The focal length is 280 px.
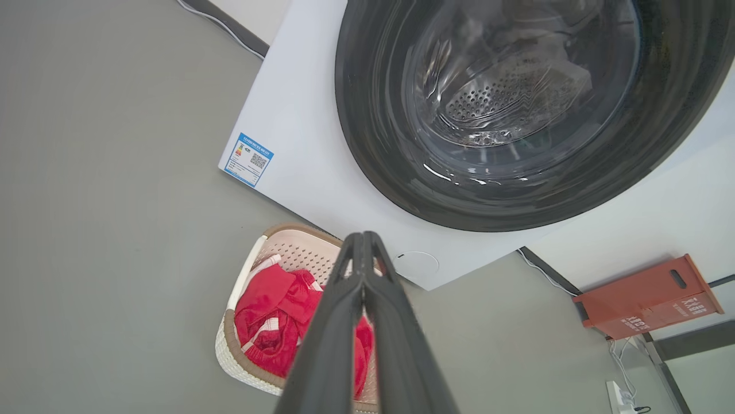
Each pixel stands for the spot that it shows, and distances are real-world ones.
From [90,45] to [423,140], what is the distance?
2.421ft

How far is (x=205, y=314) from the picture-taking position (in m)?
0.456

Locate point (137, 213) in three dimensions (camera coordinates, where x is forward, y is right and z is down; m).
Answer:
(0.470, -0.391, -0.009)

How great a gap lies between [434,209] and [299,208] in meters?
0.297

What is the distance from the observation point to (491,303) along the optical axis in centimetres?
104.1

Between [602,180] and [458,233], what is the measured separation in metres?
0.270

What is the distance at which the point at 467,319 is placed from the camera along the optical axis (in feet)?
2.933

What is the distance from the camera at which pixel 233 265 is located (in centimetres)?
52.8

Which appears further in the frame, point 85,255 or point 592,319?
point 592,319

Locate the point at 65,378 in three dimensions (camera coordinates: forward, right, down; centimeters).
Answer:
(32.0, -37.0, 19.7)

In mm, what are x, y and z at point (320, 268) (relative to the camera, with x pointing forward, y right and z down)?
(547, -91, 97)

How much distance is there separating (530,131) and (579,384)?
1217 millimetres

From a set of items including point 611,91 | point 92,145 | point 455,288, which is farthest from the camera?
point 455,288

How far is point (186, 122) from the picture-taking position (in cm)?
62.7

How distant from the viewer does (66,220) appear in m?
0.401

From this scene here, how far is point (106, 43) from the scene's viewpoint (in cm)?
59.8

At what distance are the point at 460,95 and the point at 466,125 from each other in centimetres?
5.5

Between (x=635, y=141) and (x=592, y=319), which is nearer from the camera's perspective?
(x=635, y=141)

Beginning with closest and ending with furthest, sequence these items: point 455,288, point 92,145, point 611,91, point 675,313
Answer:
point 611,91 < point 92,145 < point 455,288 < point 675,313

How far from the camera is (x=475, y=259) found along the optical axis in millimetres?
679

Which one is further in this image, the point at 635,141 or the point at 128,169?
the point at 128,169

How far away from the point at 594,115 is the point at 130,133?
816 millimetres

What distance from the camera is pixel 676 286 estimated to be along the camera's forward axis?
1.254 m
